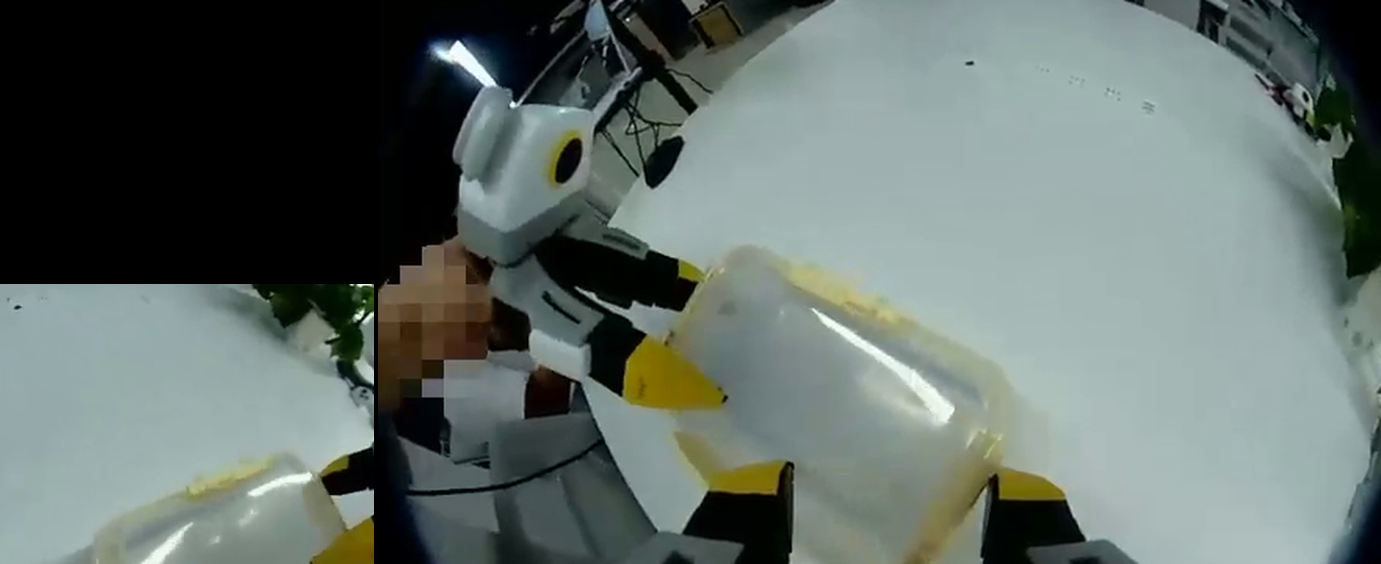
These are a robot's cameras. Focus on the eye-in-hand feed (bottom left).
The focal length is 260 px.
Estimate the camera's range to the surface at <268, 400>.
The surface at <268, 400> has a depth from the camera of 37.1 cm.
Estimate the camera's range to the surface at <310, 301>.
The surface at <310, 301> has a depth from the camera of 49.3 cm.
Estimate the camera's range to the surface at <65, 311>.
The surface at <65, 311> has a depth from the camera of 30.3 cm.
